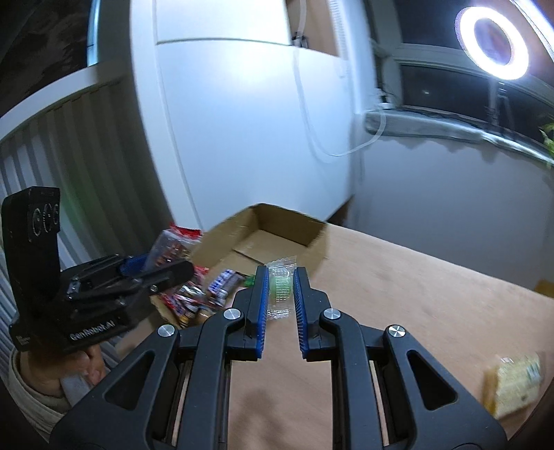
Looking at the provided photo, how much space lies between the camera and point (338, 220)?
2.866 ft

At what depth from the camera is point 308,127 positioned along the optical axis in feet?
1.60

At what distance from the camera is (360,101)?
65.5 cm

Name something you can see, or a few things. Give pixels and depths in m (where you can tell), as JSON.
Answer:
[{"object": "yellow pack", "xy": [516, 384]}, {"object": "small green sweet", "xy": [279, 289], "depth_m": 0.118}, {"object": "box", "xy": [277, 225], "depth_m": 0.399}]

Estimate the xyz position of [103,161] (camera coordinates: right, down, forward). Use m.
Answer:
(-0.312, -0.103, 0.279)

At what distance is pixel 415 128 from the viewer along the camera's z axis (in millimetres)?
526

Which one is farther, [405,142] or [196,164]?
[405,142]

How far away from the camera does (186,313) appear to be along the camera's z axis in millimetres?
231

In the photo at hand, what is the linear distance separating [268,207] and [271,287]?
0.28 meters

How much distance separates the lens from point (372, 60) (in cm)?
68.9

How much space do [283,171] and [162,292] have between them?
1.246ft

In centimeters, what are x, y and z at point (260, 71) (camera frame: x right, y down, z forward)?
(-3.2, -28.1, 33.6)

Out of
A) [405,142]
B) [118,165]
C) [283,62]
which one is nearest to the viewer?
[118,165]

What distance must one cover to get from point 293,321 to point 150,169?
0.948 ft

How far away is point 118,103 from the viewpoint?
26.0cm

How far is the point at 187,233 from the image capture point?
6.59 inches

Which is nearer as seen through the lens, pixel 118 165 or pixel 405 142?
pixel 118 165

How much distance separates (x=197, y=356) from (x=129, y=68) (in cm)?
33.5
